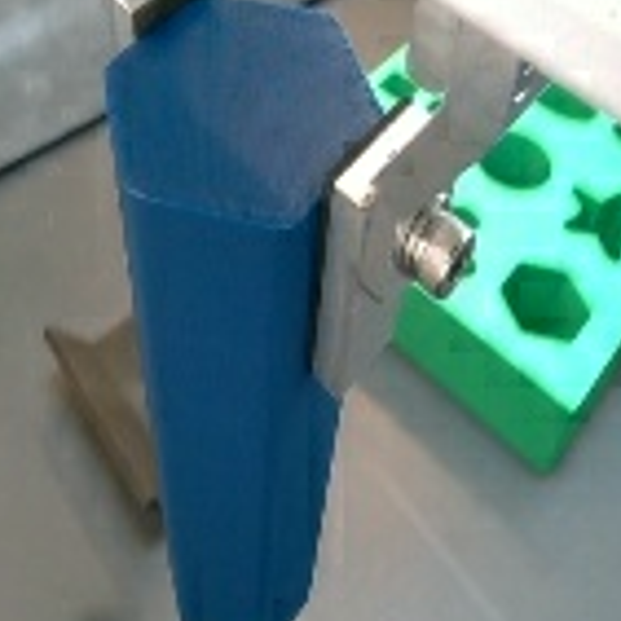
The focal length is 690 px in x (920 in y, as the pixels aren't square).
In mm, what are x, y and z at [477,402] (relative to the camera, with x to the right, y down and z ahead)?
(102, 43, 437)

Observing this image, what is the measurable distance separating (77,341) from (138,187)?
34.2 centimetres

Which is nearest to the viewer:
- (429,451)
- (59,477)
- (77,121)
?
(59,477)

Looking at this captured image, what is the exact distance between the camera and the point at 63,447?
1.349 feet

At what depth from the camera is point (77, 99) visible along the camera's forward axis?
574mm

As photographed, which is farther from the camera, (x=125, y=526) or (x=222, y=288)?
(x=125, y=526)

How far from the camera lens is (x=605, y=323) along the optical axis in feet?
1.388

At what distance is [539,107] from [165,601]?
37.9 centimetres

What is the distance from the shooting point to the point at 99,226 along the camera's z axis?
517 millimetres

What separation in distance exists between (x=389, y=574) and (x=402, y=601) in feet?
0.043

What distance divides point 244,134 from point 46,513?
0.324 m

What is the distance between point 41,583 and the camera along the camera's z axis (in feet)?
1.190

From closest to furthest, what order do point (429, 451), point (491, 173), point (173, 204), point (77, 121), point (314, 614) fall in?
point (173, 204)
point (314, 614)
point (429, 451)
point (491, 173)
point (77, 121)

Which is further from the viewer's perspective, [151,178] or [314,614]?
[314,614]

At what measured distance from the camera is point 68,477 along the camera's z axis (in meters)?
0.400

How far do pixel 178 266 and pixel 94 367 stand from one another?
330mm

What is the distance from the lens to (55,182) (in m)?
0.542

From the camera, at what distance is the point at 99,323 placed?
1.527ft

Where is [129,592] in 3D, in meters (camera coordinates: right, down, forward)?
(-0.100, 0.117, 0.365)

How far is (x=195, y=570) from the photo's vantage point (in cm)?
18.0

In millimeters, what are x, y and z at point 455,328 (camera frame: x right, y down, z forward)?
(86, 9, 425)

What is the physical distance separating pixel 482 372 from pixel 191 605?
0.270 m

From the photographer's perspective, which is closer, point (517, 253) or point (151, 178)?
point (151, 178)
